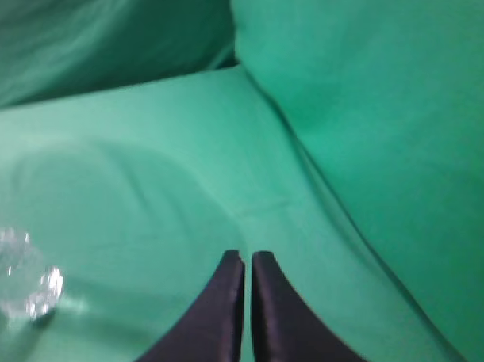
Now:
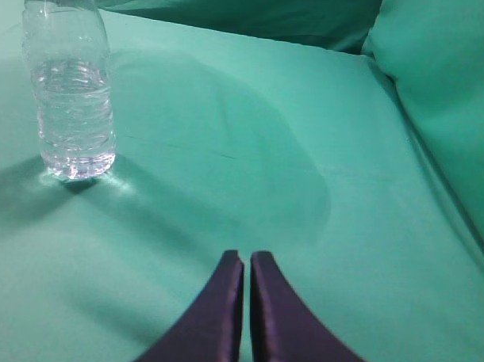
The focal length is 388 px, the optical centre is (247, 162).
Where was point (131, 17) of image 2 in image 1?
[15, 111]
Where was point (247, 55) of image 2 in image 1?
[138, 111]
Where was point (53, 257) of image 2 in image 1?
out of view
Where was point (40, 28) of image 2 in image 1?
out of view
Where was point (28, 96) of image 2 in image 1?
out of view
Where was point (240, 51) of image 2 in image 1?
[131, 108]
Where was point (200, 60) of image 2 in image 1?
[98, 136]
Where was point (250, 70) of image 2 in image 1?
[146, 128]
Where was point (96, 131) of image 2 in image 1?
[37, 278]
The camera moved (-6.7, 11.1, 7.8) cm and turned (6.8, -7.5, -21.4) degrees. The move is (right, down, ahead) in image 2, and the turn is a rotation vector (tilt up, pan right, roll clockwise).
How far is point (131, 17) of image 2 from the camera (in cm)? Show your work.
In image 1: (15, 111)
Lens distortion: small
Without the rotation = (15, 111) rotated by (-6.8, 7.5, 21.4) degrees = (105, 92)
Parallax in y = 92 - 17 = 75 px
Pixels from centre = 92 - 162 = -70 px
Depth = (focal length × move down - pixels from centre × move ahead) / parallax = (388 × 11.1 - (-70) × 7.8) / 75 = (4306.8 - (-546)) / 75 = 4852.8 / 75 = 64.7 cm
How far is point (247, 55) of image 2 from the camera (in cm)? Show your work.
In image 1: (138, 111)
Lens distortion: small
Without the rotation = (138, 111) rotated by (-6.8, 7.5, 21.4) degrees = (208, 131)
Parallax in y = 131 - 55 = 76 px
Pixels from centre = 131 - 162 = -31 px
Depth = (focal length × move down - pixels from centre × move ahead) / parallax = (388 × 11.1 - (-31) × 7.8) / 76 = (4306.8 - (-241.8)) / 76 = 4548.6 / 76 = 59.9 cm
